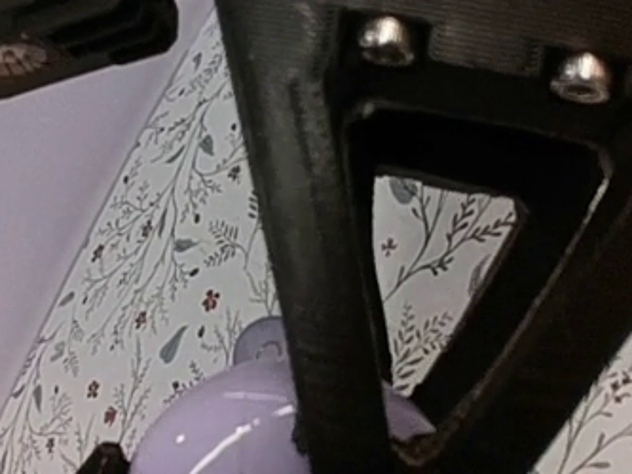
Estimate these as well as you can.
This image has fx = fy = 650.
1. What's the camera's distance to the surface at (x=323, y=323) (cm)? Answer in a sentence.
Measured from the camera, the surface at (x=323, y=323) is 6.8 centimeters away.
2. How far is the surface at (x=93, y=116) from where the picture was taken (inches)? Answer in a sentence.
The z-distance from the camera to the surface at (x=93, y=116) is 24.9 inches.
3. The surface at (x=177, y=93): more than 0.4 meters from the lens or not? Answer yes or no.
Yes.
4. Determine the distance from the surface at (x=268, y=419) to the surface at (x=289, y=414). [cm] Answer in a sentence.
distance from the surface at (x=268, y=419) to the surface at (x=289, y=414) is roughly 0.3 centimeters
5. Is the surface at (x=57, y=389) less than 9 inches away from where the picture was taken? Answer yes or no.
No.
